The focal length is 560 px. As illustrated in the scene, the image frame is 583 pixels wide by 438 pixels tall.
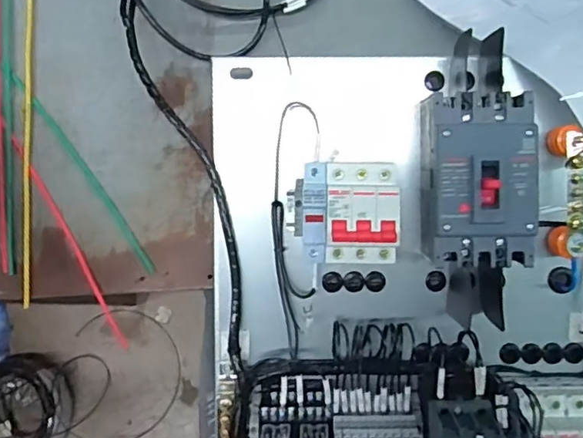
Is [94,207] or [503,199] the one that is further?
[94,207]

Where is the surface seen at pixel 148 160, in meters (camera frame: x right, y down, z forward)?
(-0.131, -0.055, 0.520)

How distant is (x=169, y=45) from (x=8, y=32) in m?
0.160

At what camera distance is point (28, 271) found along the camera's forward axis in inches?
19.94

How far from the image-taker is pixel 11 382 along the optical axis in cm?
109.0

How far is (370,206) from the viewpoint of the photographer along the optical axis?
40.5 cm

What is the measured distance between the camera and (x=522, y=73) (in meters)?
0.454

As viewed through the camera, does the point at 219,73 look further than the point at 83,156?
No

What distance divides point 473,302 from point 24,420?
0.941 meters

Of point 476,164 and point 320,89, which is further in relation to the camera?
point 320,89

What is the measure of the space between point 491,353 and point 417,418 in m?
0.082

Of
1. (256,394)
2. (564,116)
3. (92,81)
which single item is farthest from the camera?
(92,81)

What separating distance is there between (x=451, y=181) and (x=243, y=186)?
17.2cm

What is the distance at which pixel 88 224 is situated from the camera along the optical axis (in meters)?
0.512

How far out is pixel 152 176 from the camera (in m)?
0.519

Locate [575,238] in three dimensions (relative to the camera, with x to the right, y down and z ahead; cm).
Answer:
(22.5, 1.5, 43.8)

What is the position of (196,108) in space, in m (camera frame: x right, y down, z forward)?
(-0.088, -0.105, 0.525)

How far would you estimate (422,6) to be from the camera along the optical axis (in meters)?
0.517

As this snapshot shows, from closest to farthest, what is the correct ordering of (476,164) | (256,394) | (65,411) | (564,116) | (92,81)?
(476,164), (564,116), (256,394), (92,81), (65,411)

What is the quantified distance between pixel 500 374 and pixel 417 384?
2.76 inches

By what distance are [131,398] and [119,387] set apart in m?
0.030

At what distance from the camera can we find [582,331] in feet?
1.540

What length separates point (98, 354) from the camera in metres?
1.102
